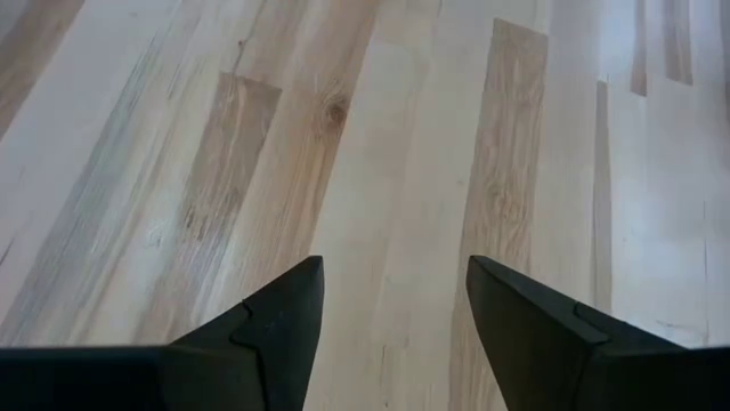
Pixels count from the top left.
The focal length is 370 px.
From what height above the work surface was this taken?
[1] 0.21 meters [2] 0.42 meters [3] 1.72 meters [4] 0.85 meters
1
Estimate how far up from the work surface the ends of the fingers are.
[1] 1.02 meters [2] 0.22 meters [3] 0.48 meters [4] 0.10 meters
4
